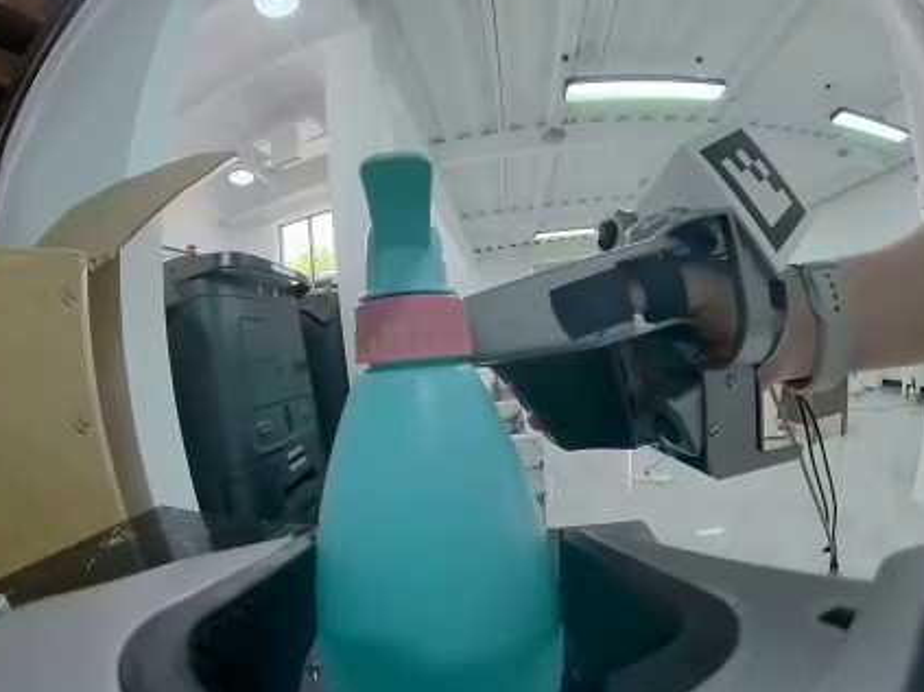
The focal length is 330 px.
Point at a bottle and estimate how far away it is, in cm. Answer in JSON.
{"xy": [440, 642], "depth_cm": 7.8}
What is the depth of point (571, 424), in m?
0.170
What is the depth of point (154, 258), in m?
0.499
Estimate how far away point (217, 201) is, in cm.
464.8
